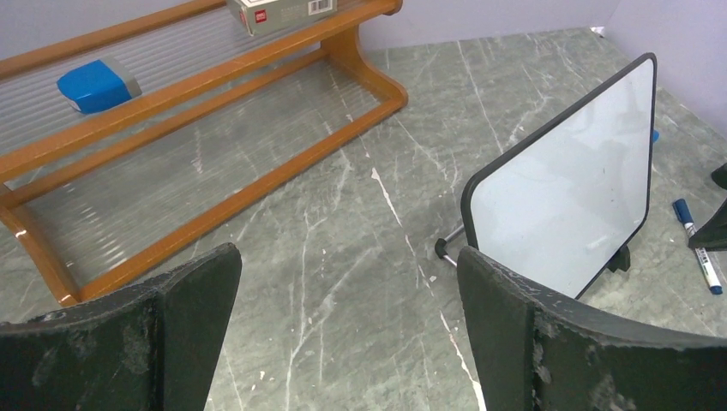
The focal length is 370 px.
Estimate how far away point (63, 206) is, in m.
0.435
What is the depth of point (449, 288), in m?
0.417
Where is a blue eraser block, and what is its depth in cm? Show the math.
Position in the image: (97, 84)
Endpoints: (88, 62), (108, 109)
Apparent size = √((108 - 88)² + (109 - 62)²) = 51 px
Real size ≈ 4.7 cm
Distance = focal length · real size / apparent size = 370 · 4.7 / 51 = 34.1 cm
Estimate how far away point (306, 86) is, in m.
0.600
